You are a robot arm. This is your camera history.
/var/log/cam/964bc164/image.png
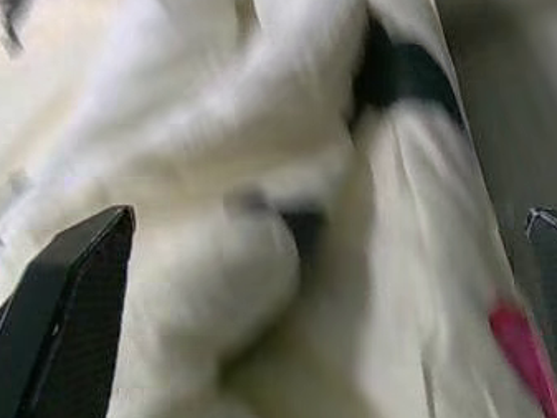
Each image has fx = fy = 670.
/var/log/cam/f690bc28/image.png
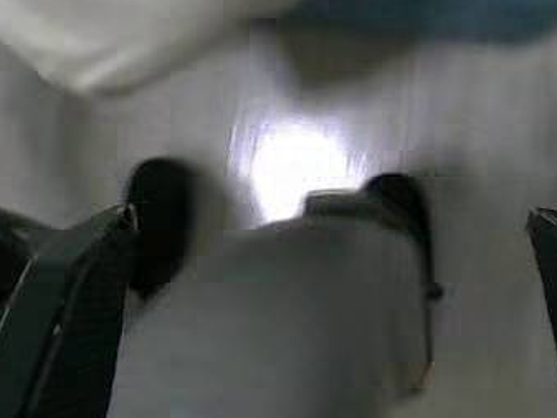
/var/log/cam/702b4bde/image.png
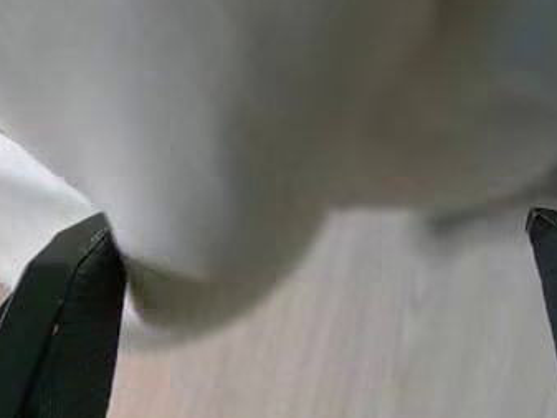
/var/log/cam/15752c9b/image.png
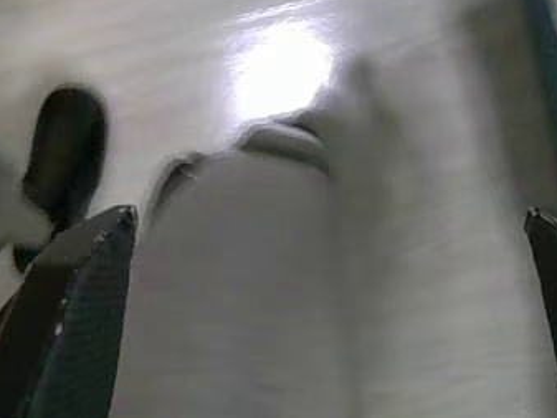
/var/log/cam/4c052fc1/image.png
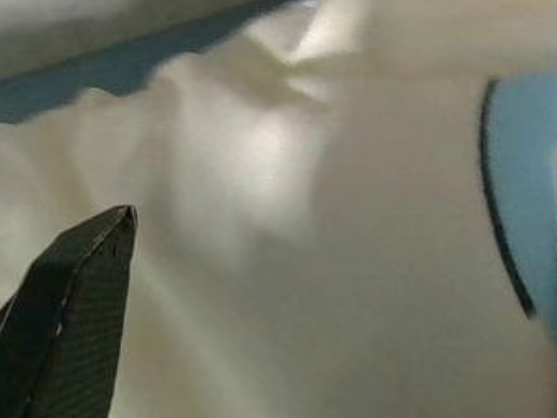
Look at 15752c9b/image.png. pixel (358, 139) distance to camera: 0.65m
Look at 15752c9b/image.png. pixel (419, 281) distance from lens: 0.67m
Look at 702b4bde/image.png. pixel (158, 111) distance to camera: 0.08m
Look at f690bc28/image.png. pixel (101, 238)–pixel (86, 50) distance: 0.20m
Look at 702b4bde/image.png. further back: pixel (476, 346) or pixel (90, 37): pixel (476, 346)
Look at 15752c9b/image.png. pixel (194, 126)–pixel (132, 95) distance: 0.07m
